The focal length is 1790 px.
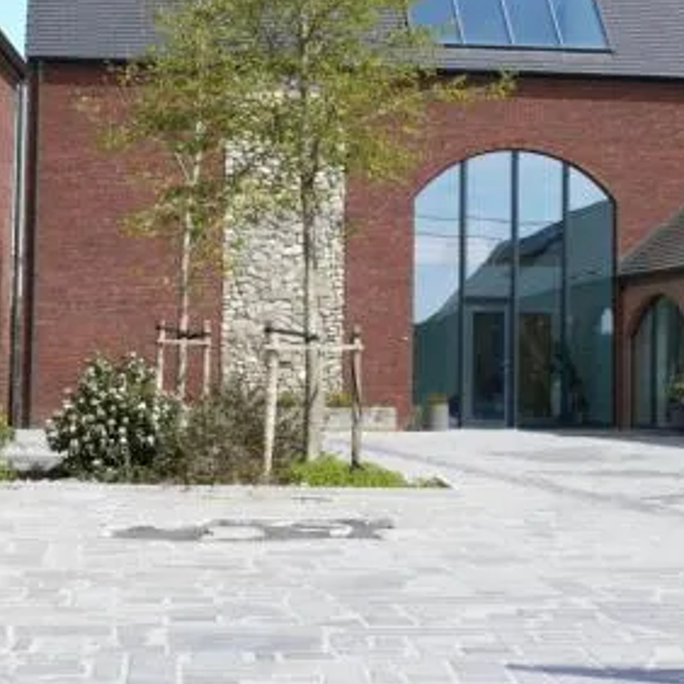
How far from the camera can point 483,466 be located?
19.5 metres

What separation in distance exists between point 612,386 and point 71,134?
986 centimetres

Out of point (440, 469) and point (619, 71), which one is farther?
point (619, 71)

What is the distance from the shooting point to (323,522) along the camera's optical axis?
12.4 m

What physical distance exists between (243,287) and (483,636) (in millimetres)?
21138

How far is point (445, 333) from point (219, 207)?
42.5 ft

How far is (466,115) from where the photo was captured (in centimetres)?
2898

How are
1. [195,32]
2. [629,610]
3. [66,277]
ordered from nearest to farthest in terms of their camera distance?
[629,610]
[195,32]
[66,277]

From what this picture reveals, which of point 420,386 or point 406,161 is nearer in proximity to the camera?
point 406,161

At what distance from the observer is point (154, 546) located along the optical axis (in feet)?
35.8

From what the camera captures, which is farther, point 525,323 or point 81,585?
point 525,323

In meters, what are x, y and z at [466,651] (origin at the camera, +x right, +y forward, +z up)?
(0.50, 7.21, -1.23)

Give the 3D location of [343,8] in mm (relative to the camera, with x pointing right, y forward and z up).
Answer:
(9, 16197, 3037)

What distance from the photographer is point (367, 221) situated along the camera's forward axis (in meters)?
28.4

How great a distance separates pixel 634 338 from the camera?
29.8 m

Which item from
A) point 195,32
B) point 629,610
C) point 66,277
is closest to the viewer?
point 629,610

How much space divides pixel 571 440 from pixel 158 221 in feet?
31.9

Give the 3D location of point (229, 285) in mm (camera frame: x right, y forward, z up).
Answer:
(-1779, 28412, 905)

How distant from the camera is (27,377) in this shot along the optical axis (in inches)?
1096

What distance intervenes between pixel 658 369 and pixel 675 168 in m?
3.38

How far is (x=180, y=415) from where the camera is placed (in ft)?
54.0

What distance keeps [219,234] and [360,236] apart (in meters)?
10.5

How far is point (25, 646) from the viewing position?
7275mm
